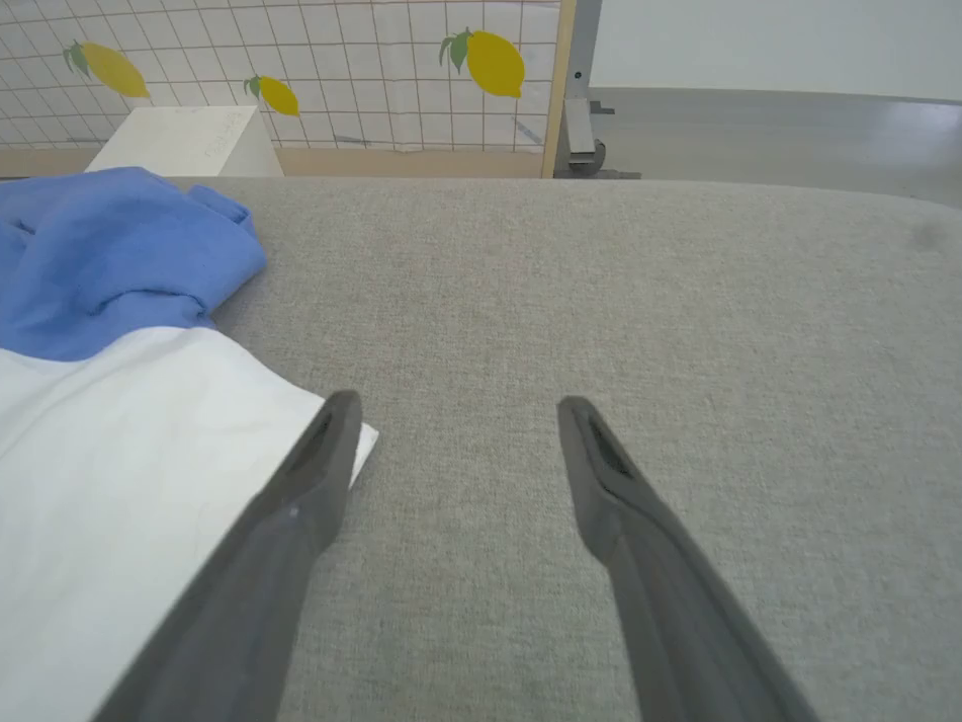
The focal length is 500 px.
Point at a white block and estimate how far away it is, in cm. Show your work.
Location: (173, 140)
Opposite edges: (107, 141), (271, 141)
Apparent span = 271 - 107 = 164 px
Real span: about 24.7 cm
Distance = focal length * real span / apparent span = 500 * 24.7 / 164 = 75.3 cm
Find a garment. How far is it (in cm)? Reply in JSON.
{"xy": [138, 426], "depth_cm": 16.9}
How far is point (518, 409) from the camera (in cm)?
21.9
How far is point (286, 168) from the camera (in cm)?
88.6
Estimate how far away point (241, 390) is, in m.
0.184
